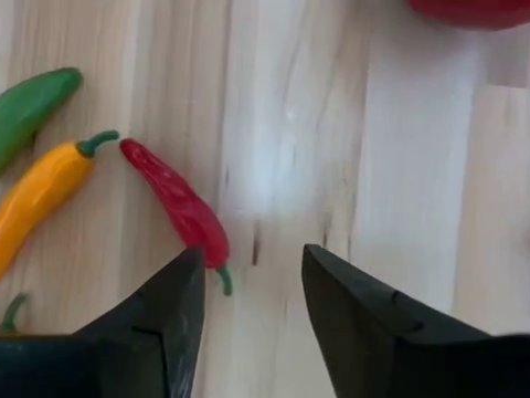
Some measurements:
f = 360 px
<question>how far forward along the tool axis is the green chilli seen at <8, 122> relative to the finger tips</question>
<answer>2.1 centimeters.</answer>
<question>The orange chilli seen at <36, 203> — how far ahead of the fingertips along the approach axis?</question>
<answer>1.2 centimeters.</answer>
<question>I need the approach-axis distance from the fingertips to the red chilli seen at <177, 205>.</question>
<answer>1.8 centimeters.</answer>
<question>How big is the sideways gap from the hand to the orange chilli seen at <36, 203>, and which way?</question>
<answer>Left 7.0 centimeters.</answer>
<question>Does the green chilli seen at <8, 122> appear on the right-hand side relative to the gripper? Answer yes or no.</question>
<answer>No.</answer>
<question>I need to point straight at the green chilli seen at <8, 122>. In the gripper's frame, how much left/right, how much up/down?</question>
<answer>Left 7.9 centimeters, then up 3.9 centimeters.</answer>
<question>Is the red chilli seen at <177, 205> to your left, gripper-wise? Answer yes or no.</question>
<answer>Yes.</answer>
